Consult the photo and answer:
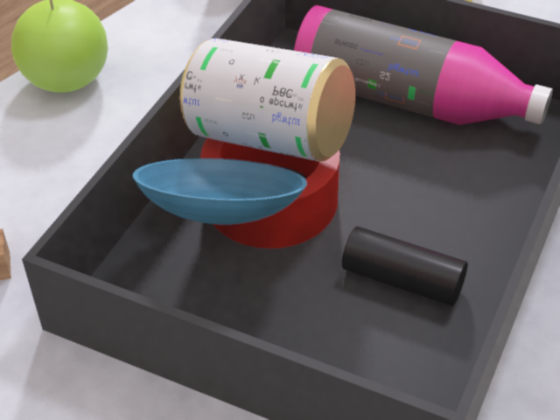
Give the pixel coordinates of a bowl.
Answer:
(219, 185)

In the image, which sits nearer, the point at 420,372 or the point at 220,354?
the point at 220,354

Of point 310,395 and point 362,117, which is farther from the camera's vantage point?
point 362,117

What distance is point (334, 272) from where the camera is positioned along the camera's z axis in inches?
29.43

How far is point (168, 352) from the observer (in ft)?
2.172

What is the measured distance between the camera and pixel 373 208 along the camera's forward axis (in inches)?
31.21

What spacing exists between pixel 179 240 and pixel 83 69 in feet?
0.633

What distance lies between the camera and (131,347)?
0.679 meters

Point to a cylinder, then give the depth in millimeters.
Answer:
(404, 265), 712 millimeters

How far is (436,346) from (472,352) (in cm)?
2.5

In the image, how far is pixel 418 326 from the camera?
0.712 m

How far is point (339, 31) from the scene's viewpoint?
2.786 ft

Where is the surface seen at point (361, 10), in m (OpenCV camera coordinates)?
(0.073, -0.178, 0.910)

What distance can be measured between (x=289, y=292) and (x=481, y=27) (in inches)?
11.87

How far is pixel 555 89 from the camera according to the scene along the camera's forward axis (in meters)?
0.876

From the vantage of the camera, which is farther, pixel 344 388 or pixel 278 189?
pixel 278 189

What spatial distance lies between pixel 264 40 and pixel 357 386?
1.385ft

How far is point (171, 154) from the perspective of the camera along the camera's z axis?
81.2 centimetres

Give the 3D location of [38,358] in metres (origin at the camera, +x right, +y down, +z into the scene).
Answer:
(-0.166, 0.102, 0.701)
